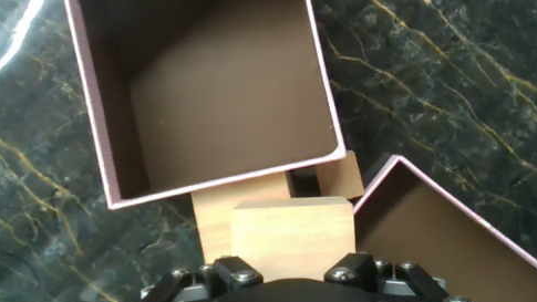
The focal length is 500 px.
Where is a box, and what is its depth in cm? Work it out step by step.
Pixel: (212, 107)
Opposite edges: (85, 90), (317, 39)
Size in the image = √((317 - 85)² + (90 - 39)²) = 238 px
True size ≈ 16.1 cm
Distance = focal length × true size / size in the image = 500 × 16.1 / 238 = 33.8 cm
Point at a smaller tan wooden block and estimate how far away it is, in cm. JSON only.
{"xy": [216, 200], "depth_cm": 31.0}
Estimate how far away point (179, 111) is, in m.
0.366
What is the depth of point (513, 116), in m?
0.362
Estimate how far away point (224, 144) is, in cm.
36.5
